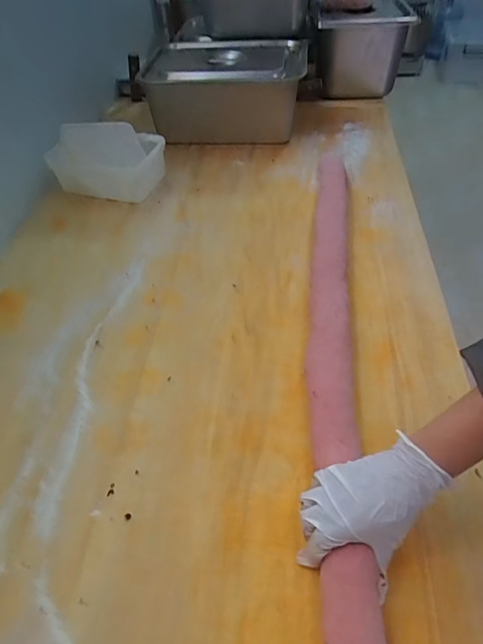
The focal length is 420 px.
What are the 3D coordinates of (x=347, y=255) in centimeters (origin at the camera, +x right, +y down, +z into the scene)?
(18.0, -11.2, 71.4)

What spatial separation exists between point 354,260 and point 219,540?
1.623ft

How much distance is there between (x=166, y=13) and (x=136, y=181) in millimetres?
1088

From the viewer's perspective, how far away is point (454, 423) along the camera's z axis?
1.305ft

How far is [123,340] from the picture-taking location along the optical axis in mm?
647

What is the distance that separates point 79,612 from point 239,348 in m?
0.360

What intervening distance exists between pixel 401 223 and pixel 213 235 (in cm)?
37.8

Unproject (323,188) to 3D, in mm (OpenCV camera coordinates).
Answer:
(162, -264, 834)

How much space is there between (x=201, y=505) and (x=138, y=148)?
719mm

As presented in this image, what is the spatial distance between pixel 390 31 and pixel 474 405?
1137mm

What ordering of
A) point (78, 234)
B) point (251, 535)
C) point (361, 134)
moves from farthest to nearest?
point (361, 134), point (78, 234), point (251, 535)

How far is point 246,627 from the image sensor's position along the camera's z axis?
1.304 feet

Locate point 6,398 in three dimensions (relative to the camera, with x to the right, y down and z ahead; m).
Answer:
(-0.328, 0.107, 0.587)

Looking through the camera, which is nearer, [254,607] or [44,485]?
[254,607]

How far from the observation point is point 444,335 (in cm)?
62.8

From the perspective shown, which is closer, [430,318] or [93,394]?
[93,394]

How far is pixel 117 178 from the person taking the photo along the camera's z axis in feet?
2.845

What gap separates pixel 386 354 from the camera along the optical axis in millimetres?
602

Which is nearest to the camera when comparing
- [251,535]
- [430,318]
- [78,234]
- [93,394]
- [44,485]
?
[251,535]

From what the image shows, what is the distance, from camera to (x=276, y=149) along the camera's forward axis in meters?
1.048

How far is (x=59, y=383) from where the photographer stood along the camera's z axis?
60.0 cm

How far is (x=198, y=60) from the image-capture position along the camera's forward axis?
40.51 inches

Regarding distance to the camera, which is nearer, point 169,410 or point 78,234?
point 169,410
